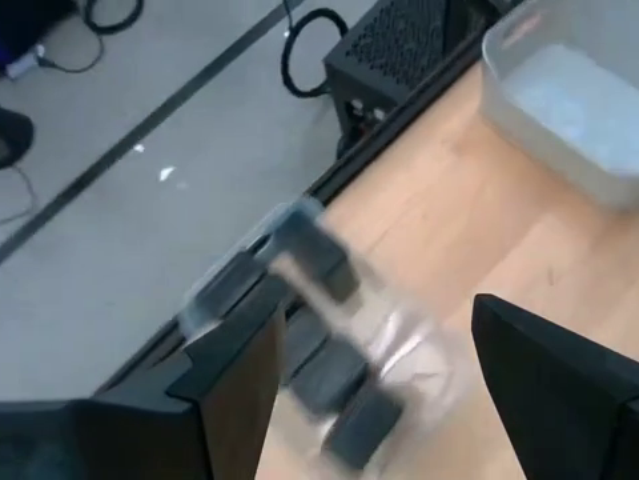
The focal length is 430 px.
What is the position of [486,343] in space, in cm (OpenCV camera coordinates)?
(3.8, 2.3, 9.5)

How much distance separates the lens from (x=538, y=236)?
38.1 cm

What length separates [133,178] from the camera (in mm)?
1608

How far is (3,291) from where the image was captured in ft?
5.042

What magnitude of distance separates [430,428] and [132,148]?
1622 millimetres

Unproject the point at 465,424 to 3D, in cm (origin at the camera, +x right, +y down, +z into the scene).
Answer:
(11.7, 14.7, 33.8)

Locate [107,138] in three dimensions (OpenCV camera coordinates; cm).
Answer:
(-82.8, -39.8, 171.0)

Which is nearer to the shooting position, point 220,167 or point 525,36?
point 525,36

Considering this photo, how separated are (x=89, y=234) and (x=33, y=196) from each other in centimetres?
33.7

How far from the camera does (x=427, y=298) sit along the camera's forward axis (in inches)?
14.98

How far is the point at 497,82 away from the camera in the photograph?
1.241ft

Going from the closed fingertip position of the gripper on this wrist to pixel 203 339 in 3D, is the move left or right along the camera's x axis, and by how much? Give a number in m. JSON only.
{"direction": "left", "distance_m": 0.036}

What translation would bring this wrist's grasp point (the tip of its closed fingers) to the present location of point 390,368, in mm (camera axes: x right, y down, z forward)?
(47, 89, 255)

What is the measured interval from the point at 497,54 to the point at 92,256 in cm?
148.7

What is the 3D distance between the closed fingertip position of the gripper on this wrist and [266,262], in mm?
227

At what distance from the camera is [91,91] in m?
1.824

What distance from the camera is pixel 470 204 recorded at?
1.329 feet

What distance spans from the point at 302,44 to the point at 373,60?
82.5 cm

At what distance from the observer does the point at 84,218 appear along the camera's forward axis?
1585 millimetres

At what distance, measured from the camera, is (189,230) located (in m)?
1.474

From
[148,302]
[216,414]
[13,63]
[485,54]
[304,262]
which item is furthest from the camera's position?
[13,63]

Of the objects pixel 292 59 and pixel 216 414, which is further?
pixel 292 59

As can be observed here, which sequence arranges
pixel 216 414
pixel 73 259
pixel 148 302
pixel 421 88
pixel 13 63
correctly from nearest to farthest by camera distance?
pixel 216 414 < pixel 421 88 < pixel 148 302 < pixel 73 259 < pixel 13 63

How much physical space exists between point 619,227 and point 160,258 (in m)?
1.350

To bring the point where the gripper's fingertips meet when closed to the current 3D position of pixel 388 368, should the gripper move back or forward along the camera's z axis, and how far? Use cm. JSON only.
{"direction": "forward", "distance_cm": 25.5}

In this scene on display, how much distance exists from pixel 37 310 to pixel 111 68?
3.390 ft

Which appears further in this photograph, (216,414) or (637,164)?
(637,164)
